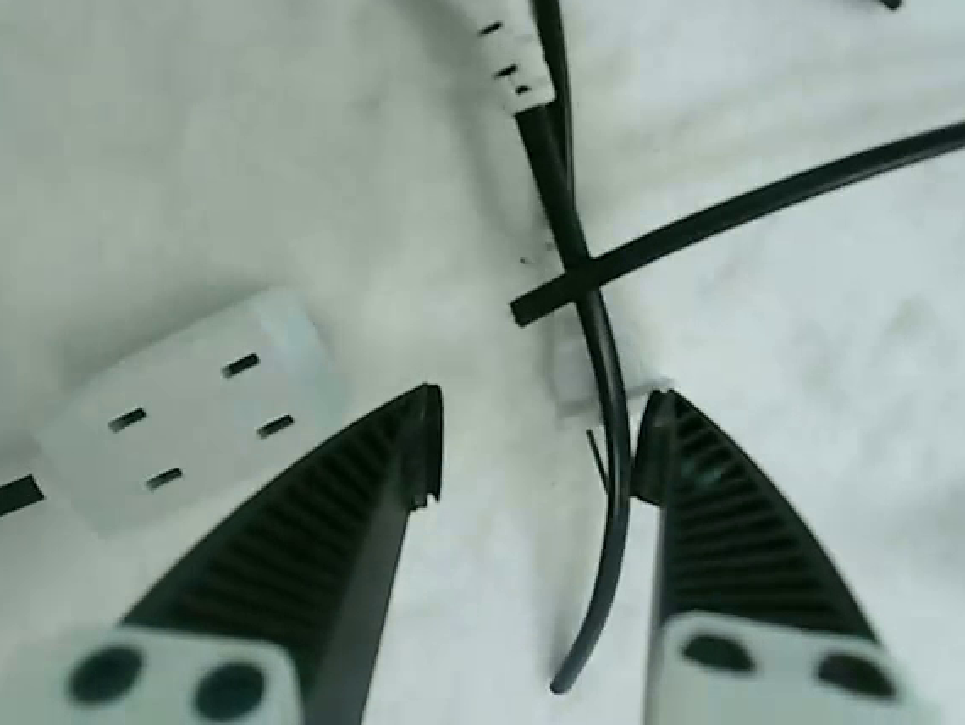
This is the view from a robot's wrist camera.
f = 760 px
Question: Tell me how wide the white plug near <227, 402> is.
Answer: 0.031 metres

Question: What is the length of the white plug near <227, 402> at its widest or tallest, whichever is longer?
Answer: 0.061 metres

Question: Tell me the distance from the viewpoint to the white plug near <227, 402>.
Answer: 0.145 metres

